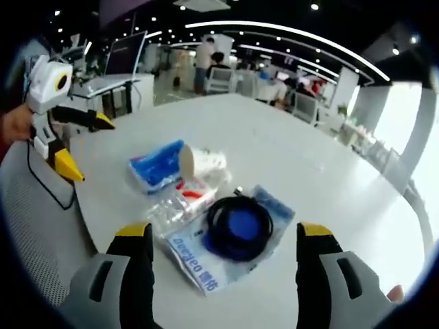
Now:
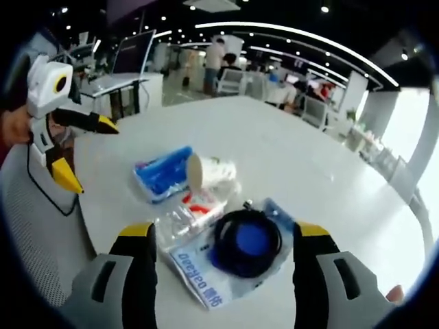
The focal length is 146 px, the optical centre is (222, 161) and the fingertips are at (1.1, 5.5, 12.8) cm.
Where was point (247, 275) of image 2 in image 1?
[241, 259]
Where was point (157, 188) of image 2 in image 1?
[152, 180]
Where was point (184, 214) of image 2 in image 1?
[178, 201]
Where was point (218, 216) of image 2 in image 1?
[210, 203]
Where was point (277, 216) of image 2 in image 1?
[267, 203]
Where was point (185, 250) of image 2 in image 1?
[180, 235]
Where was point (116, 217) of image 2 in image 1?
[115, 210]
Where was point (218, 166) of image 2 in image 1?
[209, 156]
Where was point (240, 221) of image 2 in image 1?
[231, 208]
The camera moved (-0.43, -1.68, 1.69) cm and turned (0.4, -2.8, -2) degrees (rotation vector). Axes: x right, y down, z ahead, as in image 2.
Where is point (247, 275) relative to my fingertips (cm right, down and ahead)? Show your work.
In image 1: (241, 259)
Lens distortion: too large to triangulate
Depth: about 15.8 cm
Right of the camera: about 3.6 cm
Down from the camera: about 16.3 cm
From the fingertips = (right, down, depth) - fingertips = (3.6, 16.3, 15.8) - (1.1, 5.5, 12.8) = (2.5, 10.8, 3.0) cm
Between the fingers? no
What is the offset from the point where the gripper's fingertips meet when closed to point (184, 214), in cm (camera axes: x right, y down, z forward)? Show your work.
In image 1: (178, 201)
Lens distortion: too large to triangulate
Depth: about 18.4 cm
Right of the camera: about -5.1 cm
Down from the camera: about 7.2 cm
From the fingertips = (right, down, depth) - fingertips = (-5.1, 7.2, 18.4) - (1.1, 5.5, 12.8) = (-6.2, 1.7, 5.6) cm
Between the fingers? no
